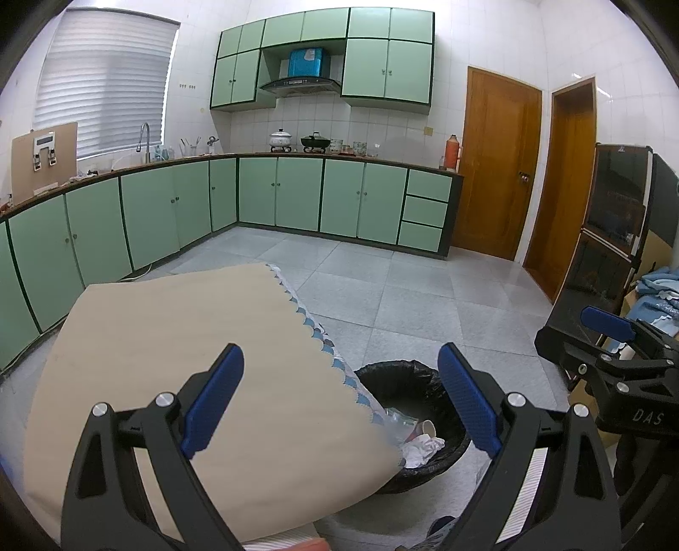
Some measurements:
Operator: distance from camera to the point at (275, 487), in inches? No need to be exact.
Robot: Maybe 8 inches.
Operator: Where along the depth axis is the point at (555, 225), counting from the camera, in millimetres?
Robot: 1991 millimetres or so.
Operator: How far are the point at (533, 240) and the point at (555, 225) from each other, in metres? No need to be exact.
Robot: Close to 0.32 metres.
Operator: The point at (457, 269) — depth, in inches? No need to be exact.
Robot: The depth is 83 inches.
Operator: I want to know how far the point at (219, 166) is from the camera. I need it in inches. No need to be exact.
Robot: Its depth is about 82 inches.
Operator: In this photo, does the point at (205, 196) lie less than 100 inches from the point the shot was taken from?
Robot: Yep
